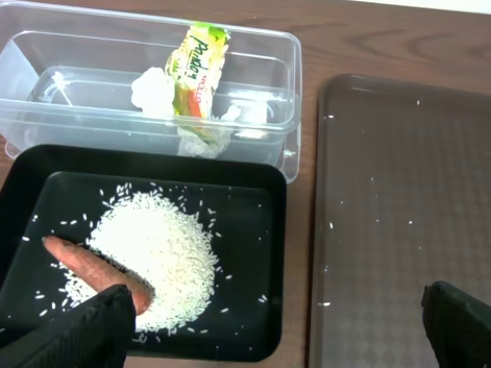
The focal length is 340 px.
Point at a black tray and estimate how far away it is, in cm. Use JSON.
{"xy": [248, 218], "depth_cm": 37.1}
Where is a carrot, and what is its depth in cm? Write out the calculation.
Location: (97, 269)
Endpoints: (90, 284), (103, 260)
Size in pixels = √((103 - 90)² + (284 - 260)²) = 27 px
Physical size ≈ 2.4 cm
Distance from the camera = focal length × physical size / size in pixels = 340 × 2.4 / 27 = 30.2 cm
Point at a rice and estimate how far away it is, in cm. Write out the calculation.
Location: (166, 248)
Endpoints: (122, 197), (194, 318)
Size in pixels = √((194 - 122)² + (318 - 197)²) = 141 px
Physical size ≈ 15.0 cm
Distance from the camera = focal length × physical size / size in pixels = 340 × 15.0 / 141 = 36.2 cm
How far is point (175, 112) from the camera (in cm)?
36.6
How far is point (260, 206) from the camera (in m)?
0.38
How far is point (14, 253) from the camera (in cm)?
32.6
